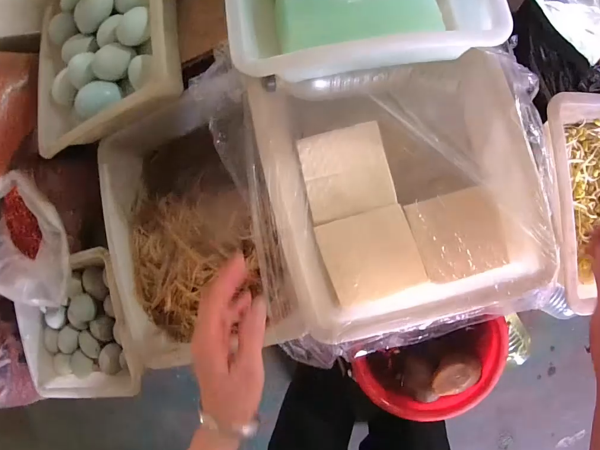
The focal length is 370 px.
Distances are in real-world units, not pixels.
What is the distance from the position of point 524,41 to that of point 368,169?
0.301 meters

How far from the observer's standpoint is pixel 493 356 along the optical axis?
0.507 m

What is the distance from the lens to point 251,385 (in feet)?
0.932

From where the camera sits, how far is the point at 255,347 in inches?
11.47

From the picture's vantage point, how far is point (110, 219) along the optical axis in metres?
0.452

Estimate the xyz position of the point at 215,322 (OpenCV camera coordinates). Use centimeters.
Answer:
(-7.4, 8.0, 29.5)

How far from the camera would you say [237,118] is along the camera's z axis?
1.396ft

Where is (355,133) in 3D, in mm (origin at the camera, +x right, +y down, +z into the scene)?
(66, -114, 440)

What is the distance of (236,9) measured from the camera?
30.3 cm

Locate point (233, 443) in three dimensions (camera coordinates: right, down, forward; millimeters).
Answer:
(-69, 192, 284)

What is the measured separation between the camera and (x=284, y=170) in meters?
0.408

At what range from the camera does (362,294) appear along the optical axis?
1.384ft

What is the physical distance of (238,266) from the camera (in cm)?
34.4

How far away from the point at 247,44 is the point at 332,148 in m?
0.181

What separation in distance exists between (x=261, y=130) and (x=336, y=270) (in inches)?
7.27
